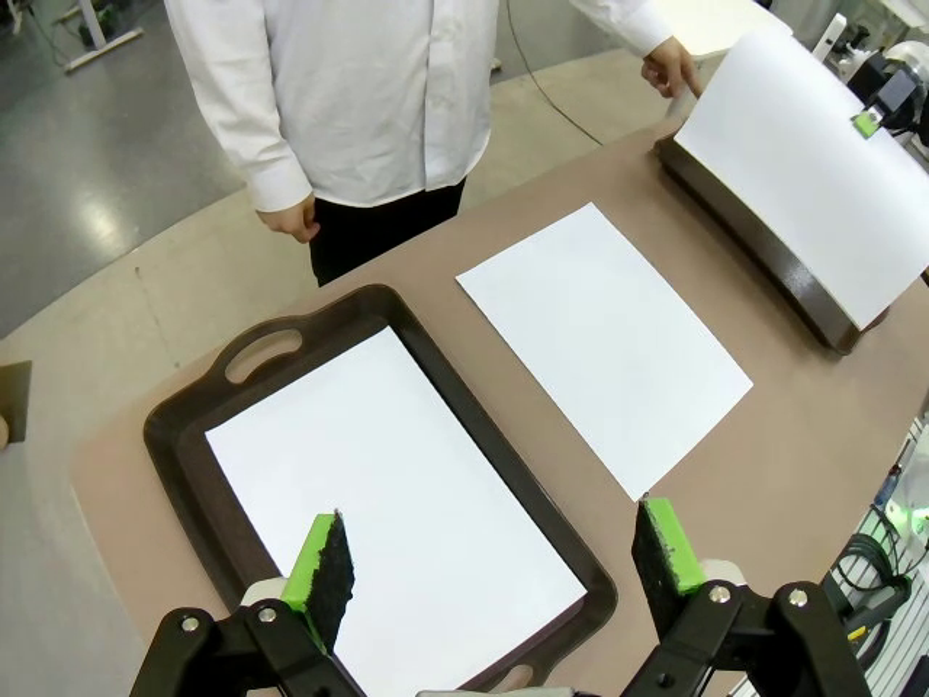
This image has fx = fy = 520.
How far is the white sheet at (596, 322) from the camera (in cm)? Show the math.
True size ≈ 29.3 cm
Edges: (529, 238), (695, 444)
Apparent size = √((695 − 529)² + (444 − 238)²) = 265 px
Depth = focal length × true size / apparent size = 520 × 29.3 / 265 = 57.5 cm
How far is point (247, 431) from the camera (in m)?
0.47
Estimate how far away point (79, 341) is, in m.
1.37
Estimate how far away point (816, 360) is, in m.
0.57
